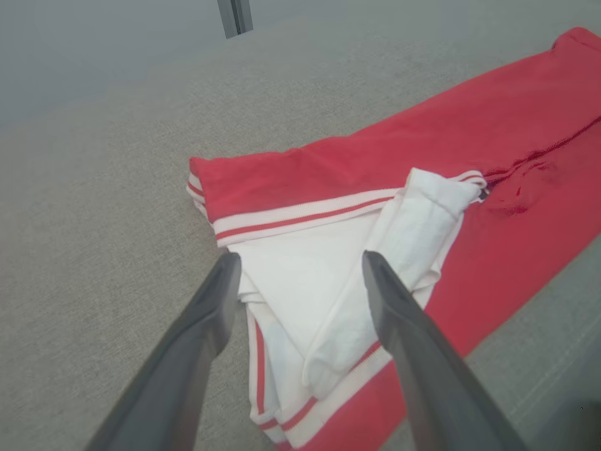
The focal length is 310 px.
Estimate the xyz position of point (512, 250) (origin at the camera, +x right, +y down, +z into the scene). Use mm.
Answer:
(127, 15, 179)

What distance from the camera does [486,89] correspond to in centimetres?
25.4

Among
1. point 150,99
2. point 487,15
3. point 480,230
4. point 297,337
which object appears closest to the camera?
point 297,337

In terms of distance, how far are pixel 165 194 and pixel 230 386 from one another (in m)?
0.139

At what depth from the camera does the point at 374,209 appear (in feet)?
0.604

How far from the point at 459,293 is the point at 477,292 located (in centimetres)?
1.1

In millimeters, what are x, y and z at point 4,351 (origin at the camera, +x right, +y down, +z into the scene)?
(-168, 71, 167)

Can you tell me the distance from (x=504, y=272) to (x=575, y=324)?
46mm

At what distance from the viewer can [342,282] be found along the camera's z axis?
16.0cm

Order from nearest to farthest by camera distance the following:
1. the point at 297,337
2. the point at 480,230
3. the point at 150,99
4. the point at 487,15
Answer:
the point at 297,337
the point at 480,230
the point at 150,99
the point at 487,15

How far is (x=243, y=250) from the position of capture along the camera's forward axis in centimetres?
17.3

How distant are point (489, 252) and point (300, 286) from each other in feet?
0.375

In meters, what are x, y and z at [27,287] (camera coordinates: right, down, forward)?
(-0.171, 0.039, 0.188)

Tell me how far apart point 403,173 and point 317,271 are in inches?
3.44

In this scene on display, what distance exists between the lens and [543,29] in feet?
1.113

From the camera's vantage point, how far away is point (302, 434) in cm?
13.0

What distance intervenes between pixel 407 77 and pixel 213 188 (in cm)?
21.6

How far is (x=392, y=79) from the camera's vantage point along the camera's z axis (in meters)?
0.286

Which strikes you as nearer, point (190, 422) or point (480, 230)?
point (190, 422)

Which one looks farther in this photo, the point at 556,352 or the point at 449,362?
the point at 556,352

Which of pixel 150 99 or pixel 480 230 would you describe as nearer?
pixel 480 230

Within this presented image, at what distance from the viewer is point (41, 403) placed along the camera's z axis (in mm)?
151

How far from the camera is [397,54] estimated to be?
314mm
